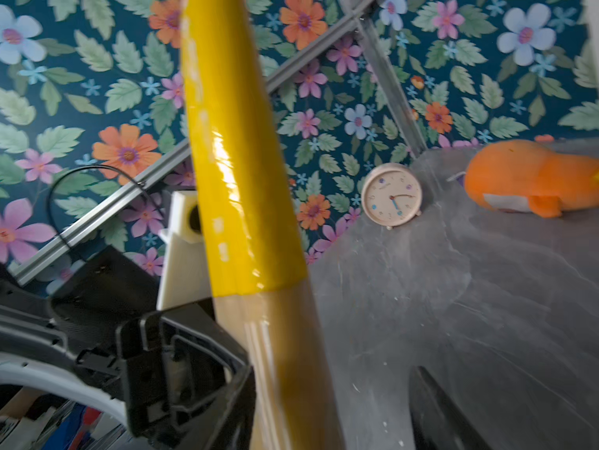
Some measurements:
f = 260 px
Input: To list the pale round clock ahead of the orange plush whale when naming things across the image from one edge to the other, which edge, right or left, do you begin at?
1: right
2: left
Output: 2: left
Input: Considering only the orange plush whale and the pale round clock, is the orange plush whale in the background or the foreground?
1: the background
2: the foreground
Output: 2: the foreground
Input: If the orange plush whale tows the pale round clock behind it, which way is the pair heading in the image, right or left?
1: left
2: right
Output: 2: right
Input: If this were one lens of a stereo pair, which would show the smaller disparity between left and right images: the orange plush whale or the pale round clock?
1: the orange plush whale
2: the pale round clock
Output: 2: the pale round clock
